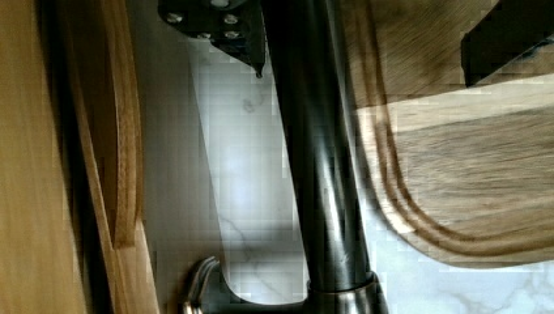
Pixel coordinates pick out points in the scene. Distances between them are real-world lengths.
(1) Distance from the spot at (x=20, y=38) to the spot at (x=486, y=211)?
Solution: 19.9 cm.
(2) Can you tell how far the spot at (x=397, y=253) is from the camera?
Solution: 21.4 cm.
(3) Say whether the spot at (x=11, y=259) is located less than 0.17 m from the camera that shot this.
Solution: Yes.
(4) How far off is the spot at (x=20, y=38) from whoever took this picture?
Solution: 8.7 cm.
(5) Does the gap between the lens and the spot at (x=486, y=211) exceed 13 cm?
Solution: Yes.
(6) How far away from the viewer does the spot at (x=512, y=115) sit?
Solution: 19.7 cm.
